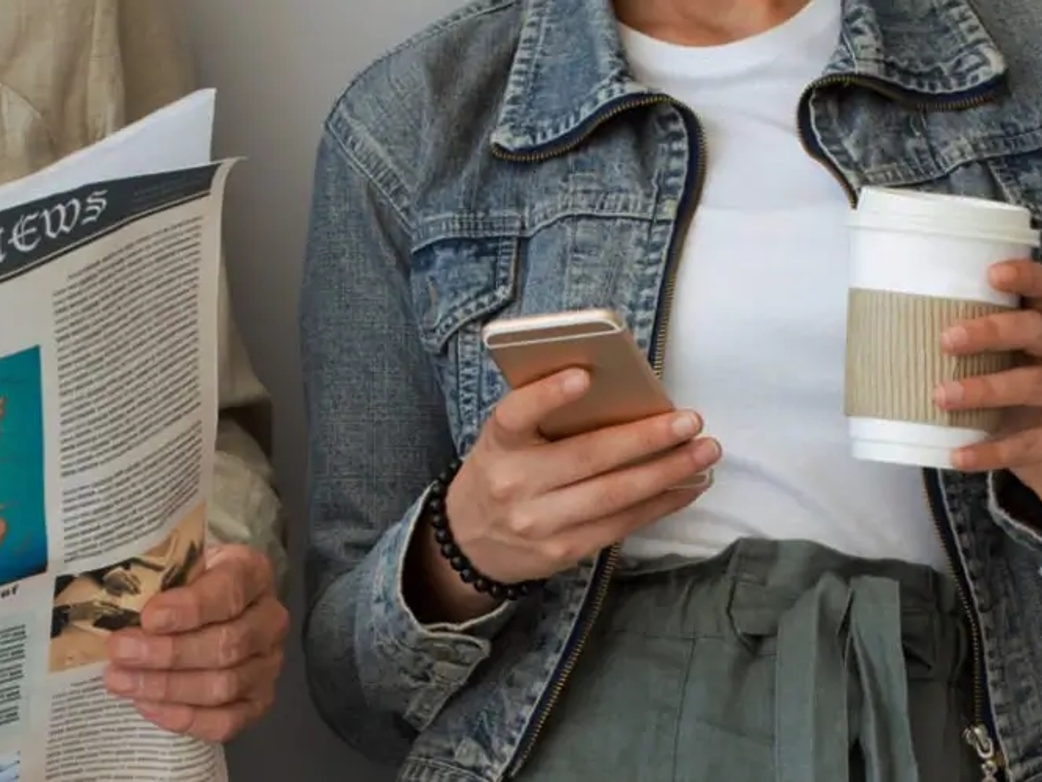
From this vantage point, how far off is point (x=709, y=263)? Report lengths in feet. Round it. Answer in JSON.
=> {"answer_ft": 8}
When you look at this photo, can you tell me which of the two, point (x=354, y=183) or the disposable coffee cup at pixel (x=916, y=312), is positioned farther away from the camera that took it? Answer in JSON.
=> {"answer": "point (x=354, y=183)"}
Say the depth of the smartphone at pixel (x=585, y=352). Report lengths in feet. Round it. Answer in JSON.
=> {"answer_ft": 7}
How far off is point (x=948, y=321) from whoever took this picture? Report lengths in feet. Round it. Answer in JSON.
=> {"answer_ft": 7}
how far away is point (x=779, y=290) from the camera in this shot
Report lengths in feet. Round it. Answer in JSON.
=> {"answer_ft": 8}
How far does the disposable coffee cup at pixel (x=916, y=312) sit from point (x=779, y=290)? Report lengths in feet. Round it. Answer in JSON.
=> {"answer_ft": 1}
